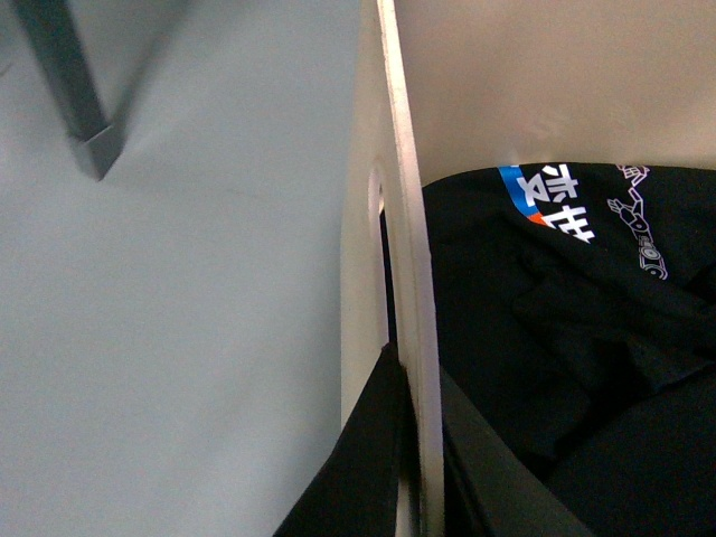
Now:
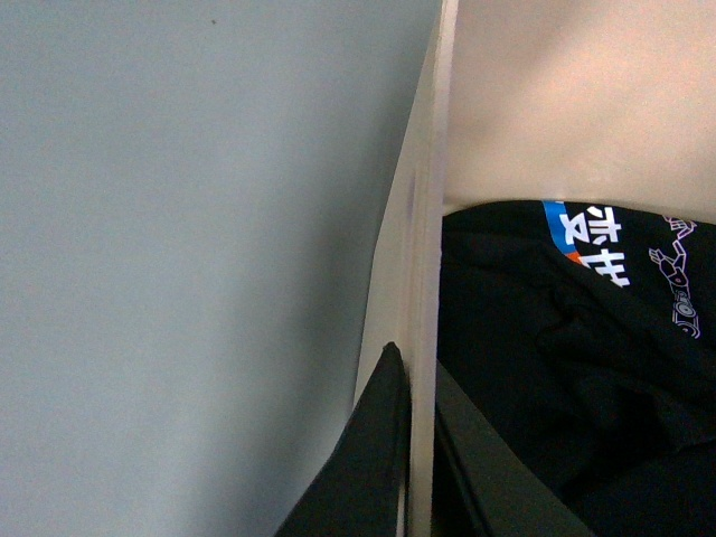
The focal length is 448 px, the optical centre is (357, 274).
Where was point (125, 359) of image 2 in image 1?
[157, 374]
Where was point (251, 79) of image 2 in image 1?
[221, 183]
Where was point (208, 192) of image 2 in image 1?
[201, 257]
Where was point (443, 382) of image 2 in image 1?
on the gripper
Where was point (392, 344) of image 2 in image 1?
on the gripper
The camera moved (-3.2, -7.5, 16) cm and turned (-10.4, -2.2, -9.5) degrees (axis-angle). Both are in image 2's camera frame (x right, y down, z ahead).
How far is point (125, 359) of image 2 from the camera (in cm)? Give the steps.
Match in image 1: (157, 374)
Lens distortion: small
Corrected for the turn = (157, 374) rotated by (10.4, 2.2, 9.5) degrees = (174, 259)
Shift in y = 259 - 359 = -100 px
Pixels from centre = 259 - 274 = -15 px
Depth = (focal length * move down - pixels from centre * move ahead) / shift = (448 * (-7.5) - (-15) * 16) / (-100) = (-3360 - (-240)) / (-100) = -3120 / (-100) = 31.2 cm
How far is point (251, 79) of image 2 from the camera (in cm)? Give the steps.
Match in image 1: (221, 183)
Lens distortion: small
Corrected for the turn = (221, 183) rotated by (10.4, 2.2, 9.5) degrees = (257, 74)
Shift in x = 257 - 251 = 6 px, too small to triangulate
Estimated depth ≈ 34.4 cm
